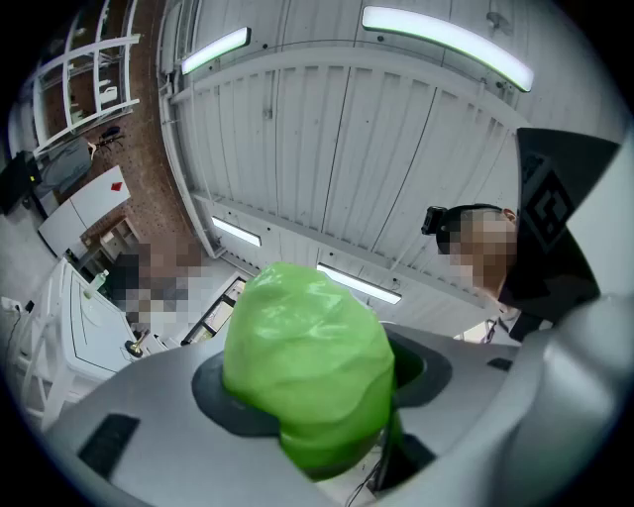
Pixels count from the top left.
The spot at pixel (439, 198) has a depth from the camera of one hundred eighteen centimetres.
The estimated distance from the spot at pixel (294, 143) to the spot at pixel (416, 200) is one hundred forty-one centimetres.
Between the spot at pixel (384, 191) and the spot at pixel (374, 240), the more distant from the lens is the spot at pixel (374, 240).
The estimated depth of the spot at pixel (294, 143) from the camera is one hundred forty-one centimetres.
